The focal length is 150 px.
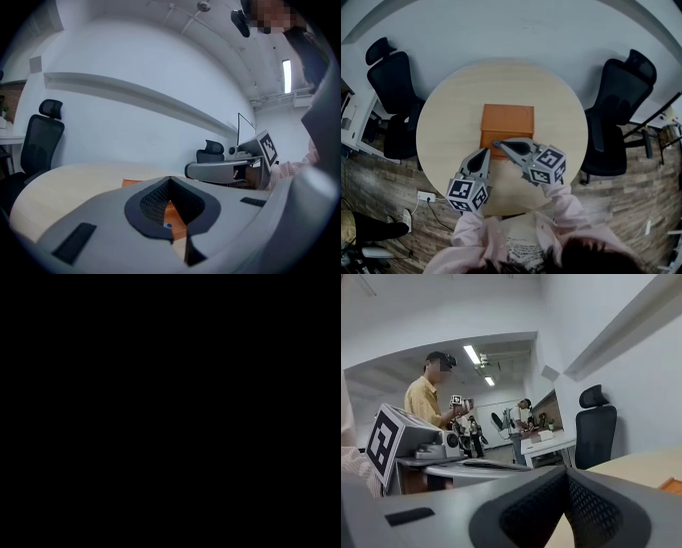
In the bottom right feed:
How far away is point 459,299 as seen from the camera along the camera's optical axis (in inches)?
74.99

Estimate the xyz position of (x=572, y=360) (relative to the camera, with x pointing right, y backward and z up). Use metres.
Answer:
(0.569, -1.314, 0.483)

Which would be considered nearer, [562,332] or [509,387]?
[562,332]

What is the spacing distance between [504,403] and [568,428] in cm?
414.9

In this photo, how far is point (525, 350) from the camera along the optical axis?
3844 millimetres

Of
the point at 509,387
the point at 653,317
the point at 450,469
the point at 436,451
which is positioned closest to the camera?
the point at 450,469

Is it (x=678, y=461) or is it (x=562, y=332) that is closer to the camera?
(x=678, y=461)

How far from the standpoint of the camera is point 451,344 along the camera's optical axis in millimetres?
1988

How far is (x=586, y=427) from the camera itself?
1262 mm

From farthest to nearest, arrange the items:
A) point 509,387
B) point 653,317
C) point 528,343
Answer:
point 509,387 → point 528,343 → point 653,317

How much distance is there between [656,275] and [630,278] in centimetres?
16.7

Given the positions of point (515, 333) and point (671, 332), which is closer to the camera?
point (671, 332)

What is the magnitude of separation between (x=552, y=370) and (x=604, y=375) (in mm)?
793

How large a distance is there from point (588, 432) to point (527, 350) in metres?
3.19

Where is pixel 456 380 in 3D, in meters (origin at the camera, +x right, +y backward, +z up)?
(-2.071, -5.771, 1.059)

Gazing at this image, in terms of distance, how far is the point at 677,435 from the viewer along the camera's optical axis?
1.552ft

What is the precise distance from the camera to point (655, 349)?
0.50 metres

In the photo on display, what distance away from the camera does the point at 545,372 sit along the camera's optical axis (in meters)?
1.92

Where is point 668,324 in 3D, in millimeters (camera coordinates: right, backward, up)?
(712, -378, 404)

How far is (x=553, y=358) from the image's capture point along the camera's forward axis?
1721 millimetres

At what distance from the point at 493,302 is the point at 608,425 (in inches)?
83.53

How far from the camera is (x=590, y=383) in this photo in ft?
4.36

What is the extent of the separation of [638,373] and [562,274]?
1.28m
